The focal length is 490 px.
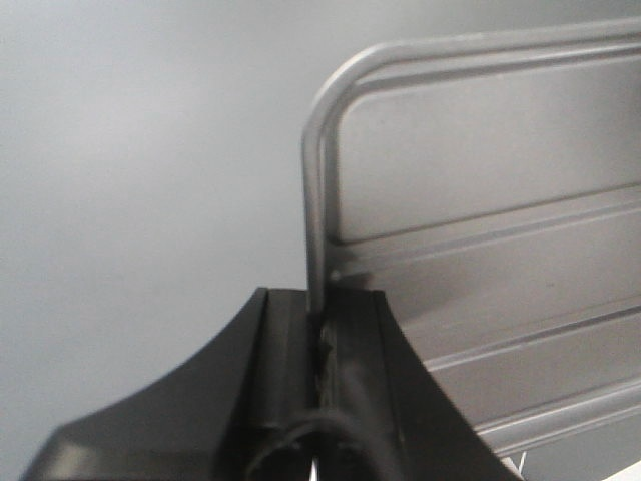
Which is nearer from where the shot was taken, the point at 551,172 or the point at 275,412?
the point at 275,412

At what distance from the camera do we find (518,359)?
15.9cm

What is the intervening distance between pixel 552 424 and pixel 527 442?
1.1cm

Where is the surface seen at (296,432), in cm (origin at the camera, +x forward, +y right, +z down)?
(7.6, -0.2, 3.3)

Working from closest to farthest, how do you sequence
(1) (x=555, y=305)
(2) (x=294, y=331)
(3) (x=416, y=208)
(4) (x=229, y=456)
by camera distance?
(4) (x=229, y=456)
(2) (x=294, y=331)
(3) (x=416, y=208)
(1) (x=555, y=305)

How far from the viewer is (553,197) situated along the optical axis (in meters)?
0.138

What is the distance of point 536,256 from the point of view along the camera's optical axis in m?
0.145

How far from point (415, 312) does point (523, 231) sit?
38 mm

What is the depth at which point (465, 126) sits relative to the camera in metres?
0.119

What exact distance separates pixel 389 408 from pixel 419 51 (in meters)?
0.071

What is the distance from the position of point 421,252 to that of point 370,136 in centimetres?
3.7

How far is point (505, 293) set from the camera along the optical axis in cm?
14.8

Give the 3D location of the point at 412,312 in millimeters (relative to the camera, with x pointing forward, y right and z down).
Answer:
(140, 29, 26)

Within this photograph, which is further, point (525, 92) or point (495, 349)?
point (495, 349)

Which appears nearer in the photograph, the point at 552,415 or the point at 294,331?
the point at 294,331

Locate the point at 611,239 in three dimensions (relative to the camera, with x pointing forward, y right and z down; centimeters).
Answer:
(14.7, 9.0, 0.6)

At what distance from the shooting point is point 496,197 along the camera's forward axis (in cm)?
13.3

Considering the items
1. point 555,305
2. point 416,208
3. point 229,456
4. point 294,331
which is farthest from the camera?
point 555,305

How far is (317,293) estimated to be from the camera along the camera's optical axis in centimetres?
10.7

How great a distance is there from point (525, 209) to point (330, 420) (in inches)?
3.56

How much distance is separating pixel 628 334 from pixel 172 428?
6.29 inches

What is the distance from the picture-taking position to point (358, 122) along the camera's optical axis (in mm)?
109

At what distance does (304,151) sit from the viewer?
0.108m
